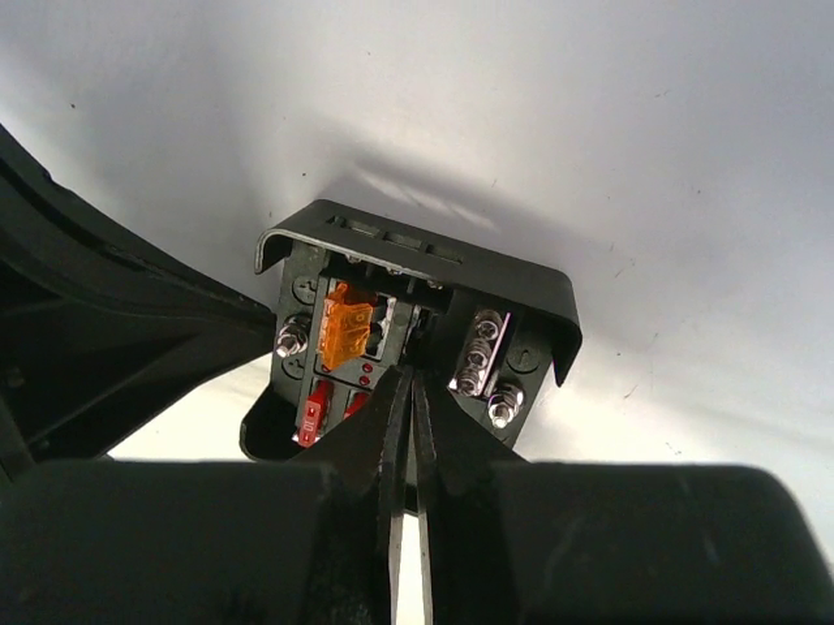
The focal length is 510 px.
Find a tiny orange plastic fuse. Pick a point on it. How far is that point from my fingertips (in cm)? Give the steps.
Where the fingertips would meet: pixel (401, 378), depth ≈ 14.9 cm
Tiny orange plastic fuse: pixel (348, 306), depth ≈ 13.3 cm
Forward = object depth − fingertip depth = 13.3 − 14.9 = -1.6 cm
Right of the fingertips ≈ -1.3 cm
Down from the fingertips ≈ -2.0 cm
Distance = √(forward² + right² + down²) = √((-1.6)² + (-1.3)² + (-2.0)²) = 2.9 cm
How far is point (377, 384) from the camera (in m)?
0.12
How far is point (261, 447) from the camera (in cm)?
15.3
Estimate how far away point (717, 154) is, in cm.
13.3
